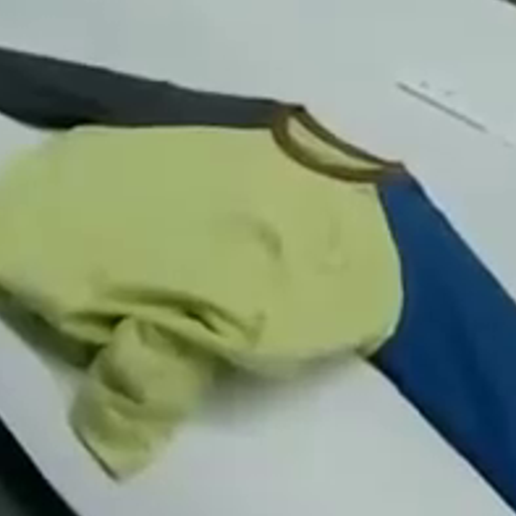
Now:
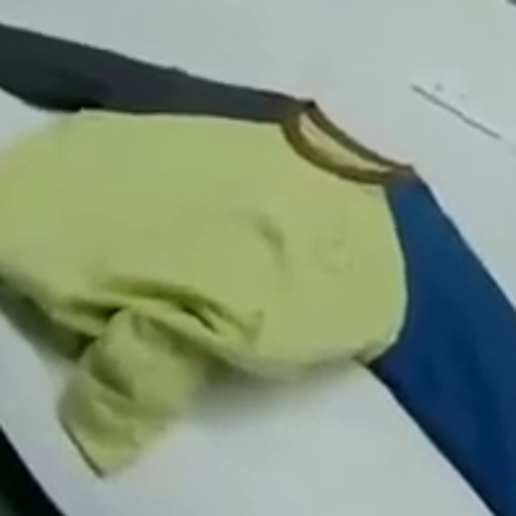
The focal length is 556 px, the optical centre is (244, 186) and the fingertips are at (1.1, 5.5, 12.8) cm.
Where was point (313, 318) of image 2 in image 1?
[312, 316]
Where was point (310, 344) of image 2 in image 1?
[310, 342]
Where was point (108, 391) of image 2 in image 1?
[118, 397]
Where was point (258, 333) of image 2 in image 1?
[259, 334]
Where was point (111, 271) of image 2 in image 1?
[113, 281]
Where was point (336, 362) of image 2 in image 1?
[336, 357]
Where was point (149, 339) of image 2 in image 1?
[155, 344]
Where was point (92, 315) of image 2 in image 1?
[98, 324]
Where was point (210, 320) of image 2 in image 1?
[213, 323]
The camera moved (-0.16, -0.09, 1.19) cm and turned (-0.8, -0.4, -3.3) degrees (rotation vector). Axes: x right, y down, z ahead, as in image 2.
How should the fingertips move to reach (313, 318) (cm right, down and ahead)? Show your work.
Same point in image 1: (312, 316)
Lens distortion: small
Corrected for the turn = (312, 316) rotated by (0.8, 0.4, 3.3) degrees = (308, 312)
Parallax in y = 312 - 318 = -6 px, too small to triangulate
Depth ≈ 34.2 cm
Right of the camera ≈ 4.3 cm
Down from the camera ≈ 8.3 cm
Offset = (right, down, depth) - fingertips = (4.3, 8.3, 34.2) - (1.1, 5.5, 12.8) = (3.2, 2.8, 21.4) cm
Between the fingers? no
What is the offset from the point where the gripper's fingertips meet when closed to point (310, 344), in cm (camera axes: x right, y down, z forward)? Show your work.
Same point in image 1: (310, 342)
Lens distortion: small
Corrected for the turn = (310, 342) rotated by (0.8, 0.4, 3.3) degrees = (305, 337)
Parallax in y = 337 - 344 = -7 px, too small to triangulate
Depth ≈ 30.9 cm
Right of the camera ≈ 3.8 cm
Down from the camera ≈ 9.1 cm
Offset = (right, down, depth) - fingertips = (3.8, 9.1, 30.9) - (1.1, 5.5, 12.8) = (2.7, 3.6, 18.1) cm
Between the fingers? no
